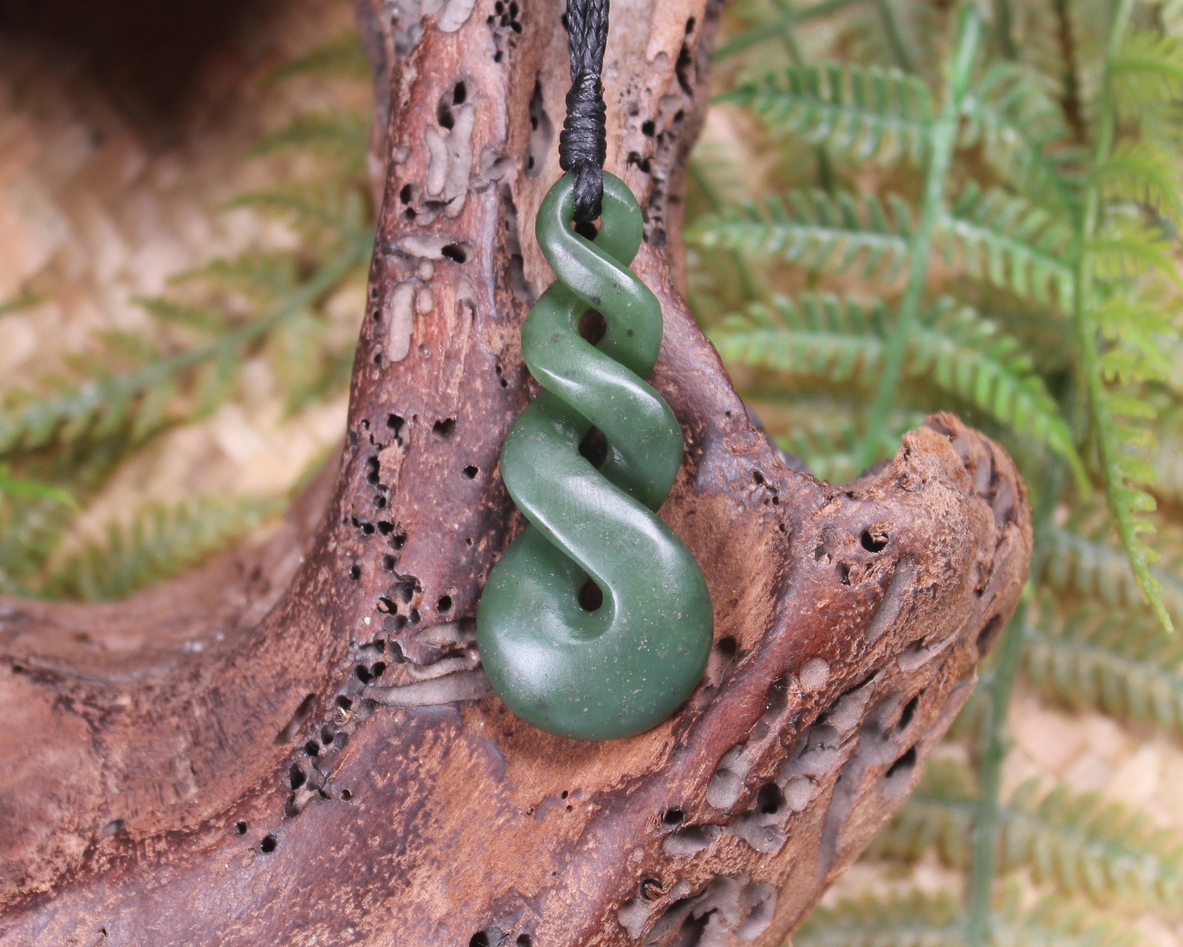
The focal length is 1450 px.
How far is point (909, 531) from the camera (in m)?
0.128
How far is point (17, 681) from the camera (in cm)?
14.2
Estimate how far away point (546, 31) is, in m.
0.152
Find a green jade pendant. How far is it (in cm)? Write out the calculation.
Pixel: (595, 504)
Edges: (595, 737), (605, 177)
Apparent size = sqrt((605 - 595)^2 + (737 - 177)^2) = 560 px
Physical size ≈ 5.0 cm
Distance = focal length * physical size / apparent size = 1450 * 5.0 / 560 = 12.9 cm
